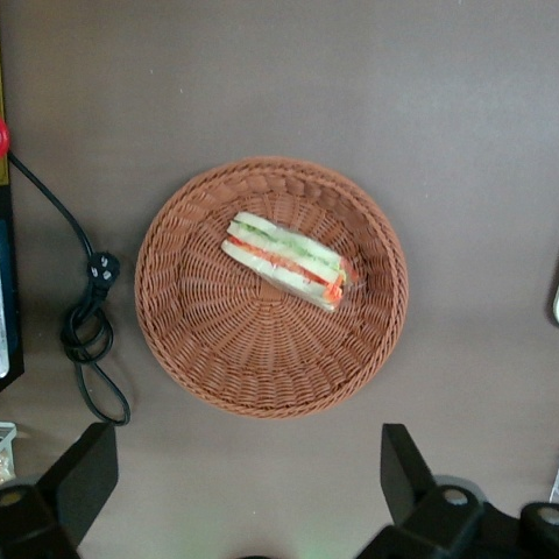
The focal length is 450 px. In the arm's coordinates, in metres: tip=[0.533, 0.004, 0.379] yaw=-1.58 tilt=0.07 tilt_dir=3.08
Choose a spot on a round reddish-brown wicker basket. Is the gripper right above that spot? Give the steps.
Round reddish-brown wicker basket: at (248, 362)
Where the gripper would land: (273, 269)
Offset right in the picture: about -0.035 m
Offset up in the picture: about -0.131 m
Picture right, in the arm's axes = (cos(yaw), sin(yaw)) = (cos(-1.58), sin(-1.58)) = (-0.009, -1.000)
Picture up, in the arm's axes = (-sin(yaw), cos(yaw)) = (1.000, -0.009)
Move = offset right * picture right + offset up * picture up = -0.035 * (-0.009, -1.000) + (-0.131) * (1.000, -0.009) = (-0.131, 0.036) m
New position = tip + move = (0.533, 0.004) + (-0.131, 0.036) = (0.402, 0.040) m
Length of the move = sqrt((-0.131)^2 + 0.036^2) = 0.136 m
Lined up (within 0.02 m)? 0.136 >= 0.02, so no
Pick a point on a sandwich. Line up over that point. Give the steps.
Sandwich: at (288, 260)
Where the gripper would land: (273, 269)
Offset right in the picture: about 0.015 m
Offset up in the picture: about 0.010 m
Picture right, in the arm's axes = (cos(yaw), sin(yaw)) = (cos(-1.58), sin(-1.58)) = (-0.009, -1.000)
Picture up, in the arm's axes = (-sin(yaw), cos(yaw)) = (1.000, -0.009)
Move = offset right * picture right + offset up * picture up = 0.015 * (-0.009, -1.000) + 0.010 * (1.000, -0.009) = (0.010, -0.015) m
New position = tip + move = (0.533, 0.004) + (0.010, -0.015) = (0.543, -0.011) m
Length of the move = sqrt(0.010^2 + (-0.015)^2) = 0.018 m
Lined up before the move (within 0.02 m)? 0.018 < 0.02, so yes
